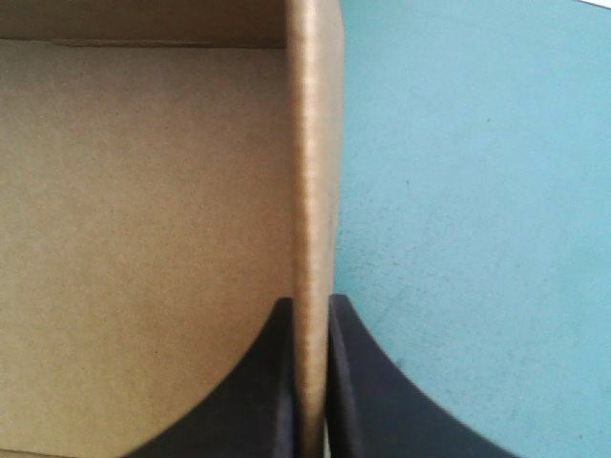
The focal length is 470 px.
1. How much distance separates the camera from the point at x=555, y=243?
Close to 37.1 centimetres.
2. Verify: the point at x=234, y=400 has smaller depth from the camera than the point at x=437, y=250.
Yes
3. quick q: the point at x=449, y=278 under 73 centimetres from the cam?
Yes
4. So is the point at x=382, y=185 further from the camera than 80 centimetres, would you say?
No
